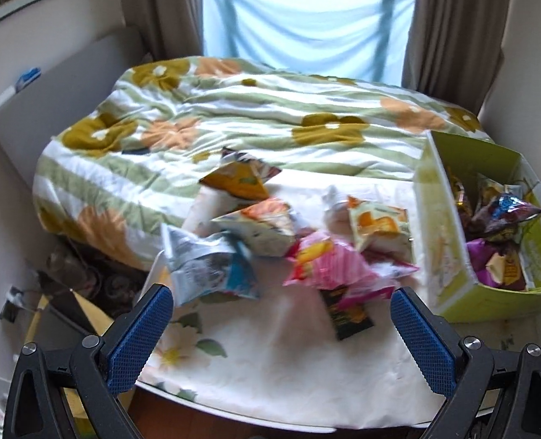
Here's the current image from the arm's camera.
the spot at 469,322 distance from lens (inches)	10.8
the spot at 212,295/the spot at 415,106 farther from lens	spot at 415,106
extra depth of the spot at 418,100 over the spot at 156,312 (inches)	38.1
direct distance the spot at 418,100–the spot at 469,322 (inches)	46.6
